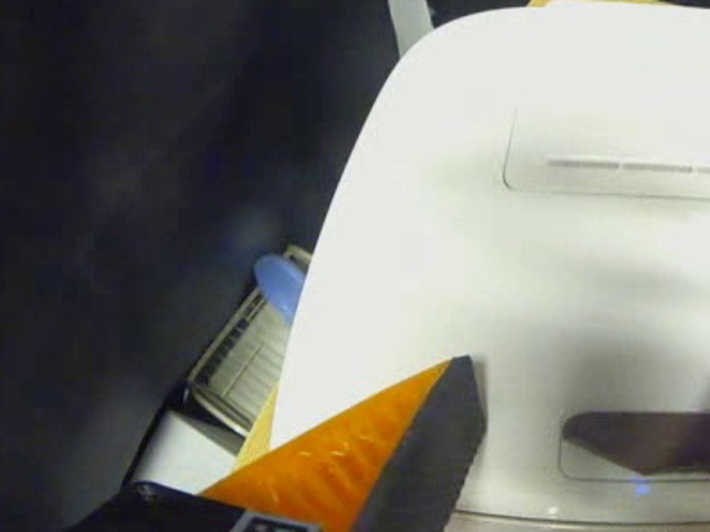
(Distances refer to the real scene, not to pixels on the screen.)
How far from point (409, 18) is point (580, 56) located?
2.505 ft

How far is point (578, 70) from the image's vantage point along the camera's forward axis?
0.21 m

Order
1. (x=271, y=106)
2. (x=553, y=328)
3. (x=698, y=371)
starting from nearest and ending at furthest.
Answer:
(x=698, y=371) < (x=553, y=328) < (x=271, y=106)

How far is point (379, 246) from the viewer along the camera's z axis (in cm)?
20.5

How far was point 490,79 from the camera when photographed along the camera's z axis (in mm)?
225

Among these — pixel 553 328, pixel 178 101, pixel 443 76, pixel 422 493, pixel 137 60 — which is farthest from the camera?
pixel 178 101

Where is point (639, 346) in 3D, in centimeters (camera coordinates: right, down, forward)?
(8.4, 3.1, 15.9)

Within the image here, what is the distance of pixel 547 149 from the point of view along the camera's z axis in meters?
0.20

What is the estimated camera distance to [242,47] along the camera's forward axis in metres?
0.69

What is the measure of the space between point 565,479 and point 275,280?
0.86 m

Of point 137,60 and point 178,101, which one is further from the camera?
point 178,101

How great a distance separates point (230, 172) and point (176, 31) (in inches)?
10.04

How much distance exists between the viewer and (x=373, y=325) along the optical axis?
19.3 cm

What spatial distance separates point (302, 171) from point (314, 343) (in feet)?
2.52

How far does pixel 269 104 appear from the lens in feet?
2.60

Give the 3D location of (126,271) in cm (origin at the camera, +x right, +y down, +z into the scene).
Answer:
(-31.3, 2.1, 72.7)

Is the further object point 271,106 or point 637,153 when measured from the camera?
point 271,106

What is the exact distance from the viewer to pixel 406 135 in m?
0.23

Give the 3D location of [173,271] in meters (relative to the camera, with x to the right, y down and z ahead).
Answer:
(-0.270, 0.019, 0.810)

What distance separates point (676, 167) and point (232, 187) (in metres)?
0.71

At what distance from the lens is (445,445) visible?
5.69 inches

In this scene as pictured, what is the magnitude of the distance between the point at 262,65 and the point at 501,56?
57.8 centimetres

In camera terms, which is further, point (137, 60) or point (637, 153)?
point (137, 60)
